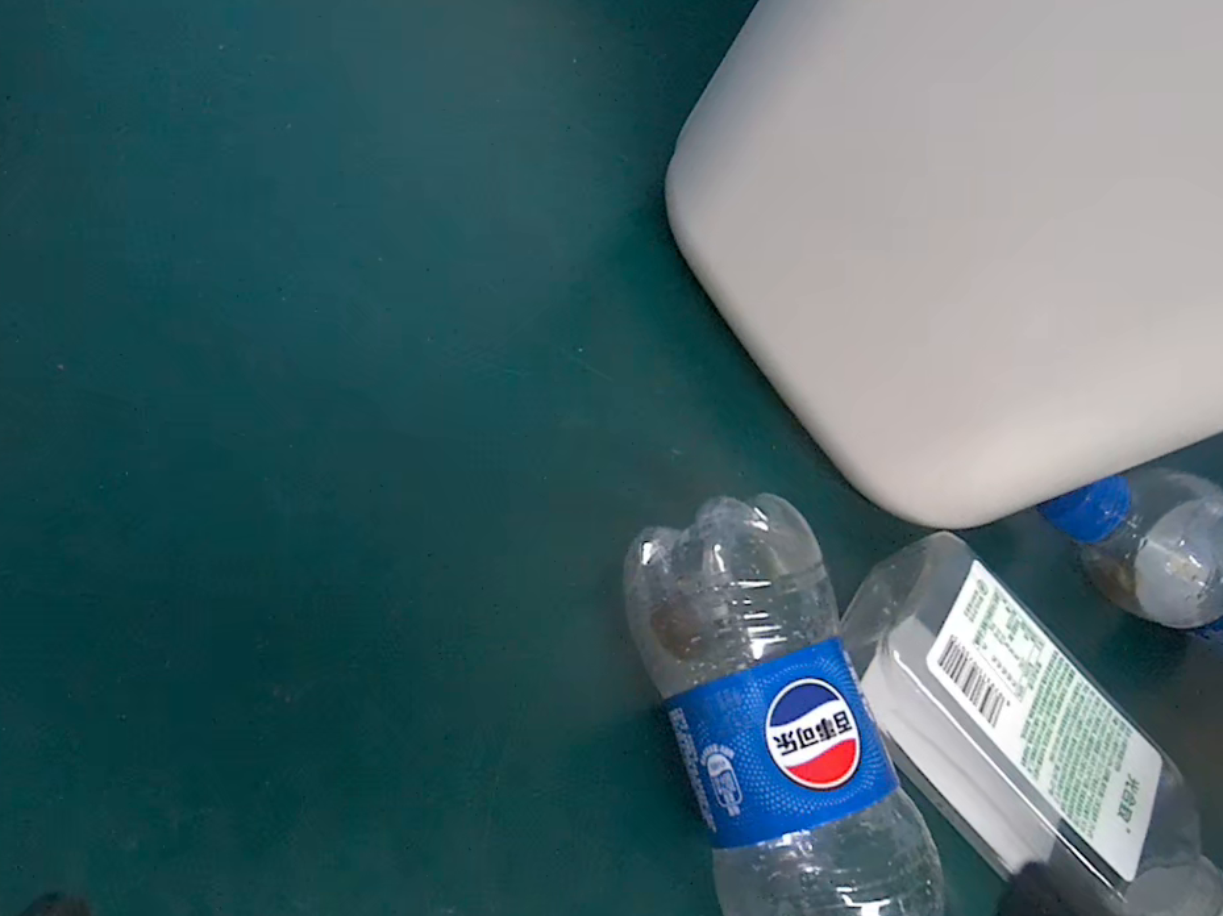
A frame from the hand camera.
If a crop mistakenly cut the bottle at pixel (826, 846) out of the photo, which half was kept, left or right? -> Left.
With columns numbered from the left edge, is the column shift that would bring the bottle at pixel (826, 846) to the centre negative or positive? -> Negative.
